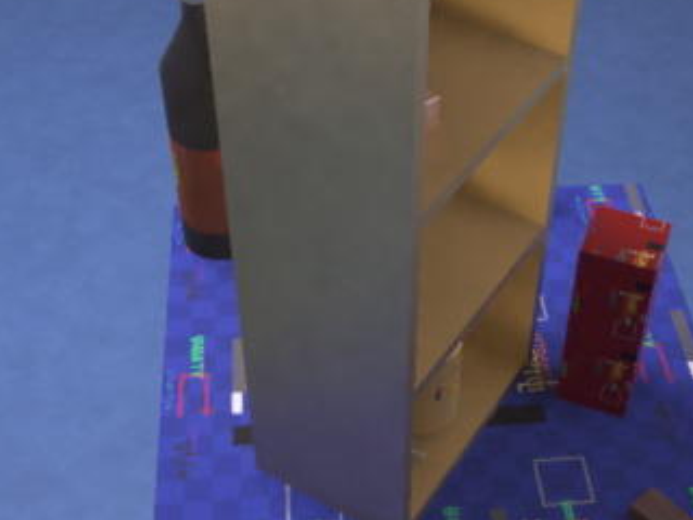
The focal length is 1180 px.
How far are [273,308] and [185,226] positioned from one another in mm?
403

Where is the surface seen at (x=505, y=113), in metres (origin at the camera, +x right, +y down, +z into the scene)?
(0.121, -0.112, 0.893)

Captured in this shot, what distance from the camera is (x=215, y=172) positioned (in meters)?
1.25

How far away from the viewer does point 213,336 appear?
1.26 metres

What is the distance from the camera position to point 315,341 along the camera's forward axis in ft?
3.11

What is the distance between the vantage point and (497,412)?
1173mm

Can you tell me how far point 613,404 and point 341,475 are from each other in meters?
0.29

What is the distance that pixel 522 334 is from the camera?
3.889 feet

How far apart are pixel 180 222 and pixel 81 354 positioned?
111.3cm

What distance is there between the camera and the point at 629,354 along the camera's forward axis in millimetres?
1102

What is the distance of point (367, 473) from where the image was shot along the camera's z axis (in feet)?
3.37

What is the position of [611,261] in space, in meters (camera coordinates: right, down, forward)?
(0.236, 0.001, 1.035)

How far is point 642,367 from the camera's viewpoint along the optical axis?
1.21m

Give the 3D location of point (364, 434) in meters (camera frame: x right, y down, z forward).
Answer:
(0.016, 0.145, 0.990)

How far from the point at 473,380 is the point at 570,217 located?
11.62 inches

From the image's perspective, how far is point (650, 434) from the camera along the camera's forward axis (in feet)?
3.77
